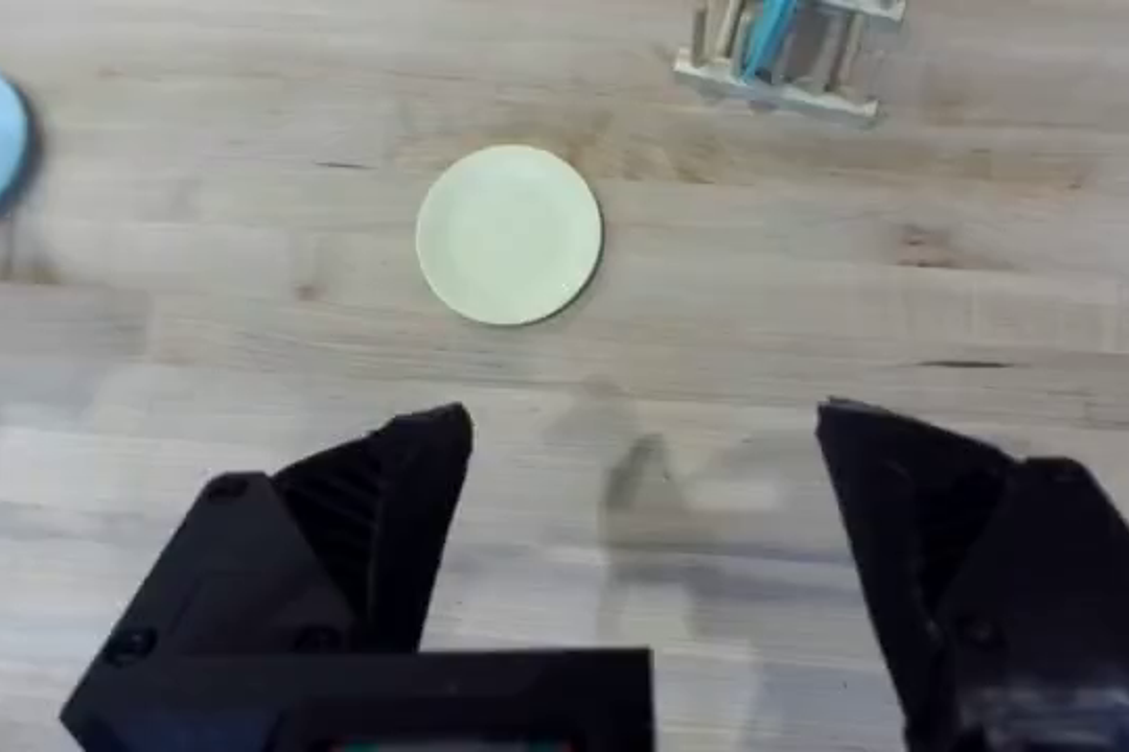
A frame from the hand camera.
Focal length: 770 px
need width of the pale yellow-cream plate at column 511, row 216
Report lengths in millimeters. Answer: Roughly 116 mm
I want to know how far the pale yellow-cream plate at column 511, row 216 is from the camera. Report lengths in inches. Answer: Roughly 18.7 in
